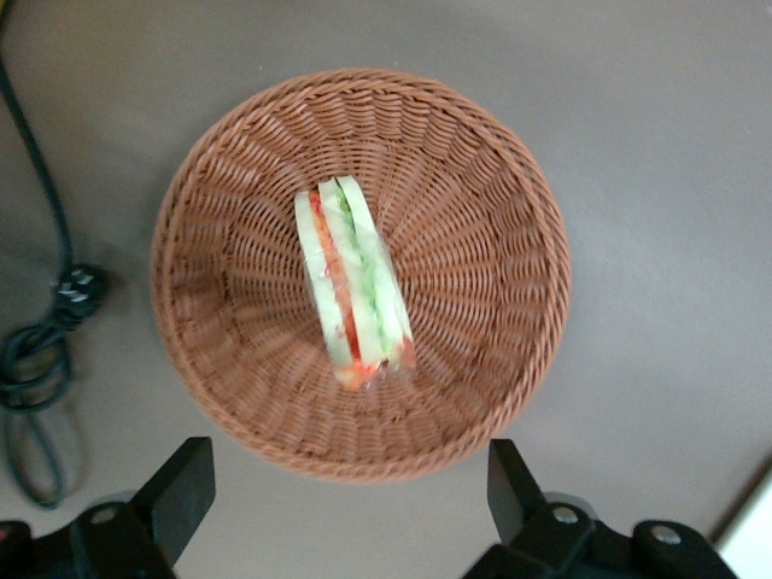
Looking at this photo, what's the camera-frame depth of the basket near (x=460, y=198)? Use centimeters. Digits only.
35.4
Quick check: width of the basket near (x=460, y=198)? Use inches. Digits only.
11.4
